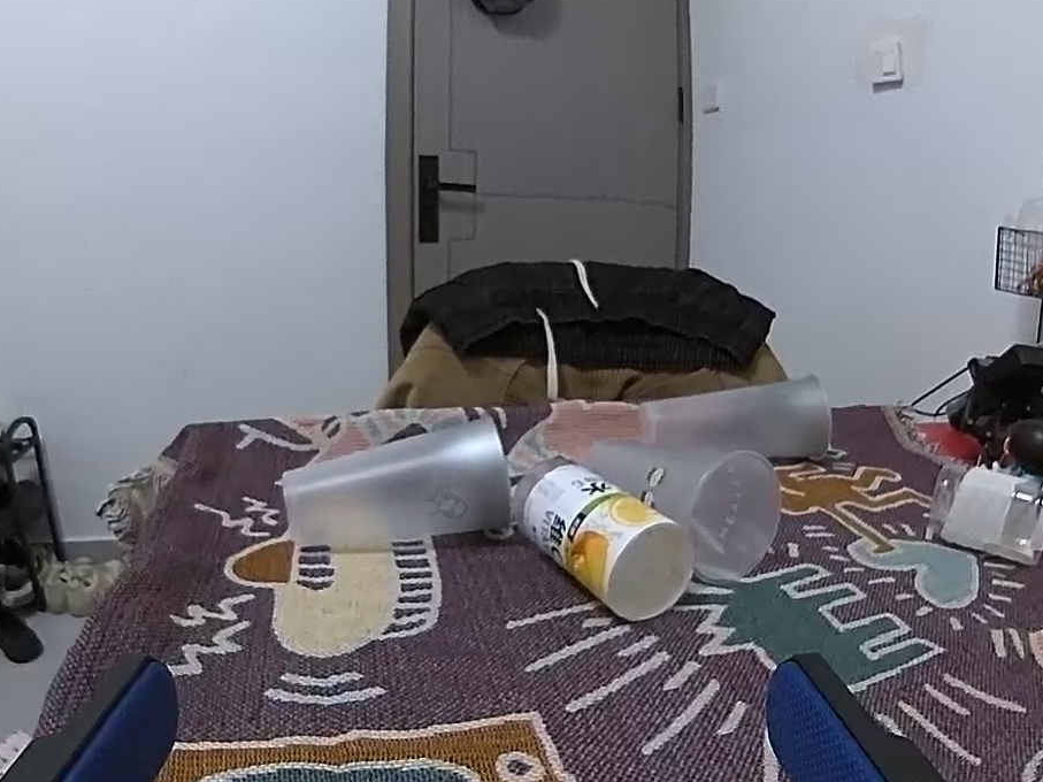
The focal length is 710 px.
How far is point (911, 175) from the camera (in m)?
1.09
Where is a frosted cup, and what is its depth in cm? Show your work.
Location: (432, 484)
Opposite edges: (286, 507), (507, 469)
Apparent size = sqrt((507 - 286)**2 + (507 - 469)**2) = 224 px
True size ~ 15.2 cm
Depth = focal length * true size / apparent size = 710 * 15.2 / 224 = 48.2 cm
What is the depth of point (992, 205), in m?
0.90
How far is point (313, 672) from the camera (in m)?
0.35
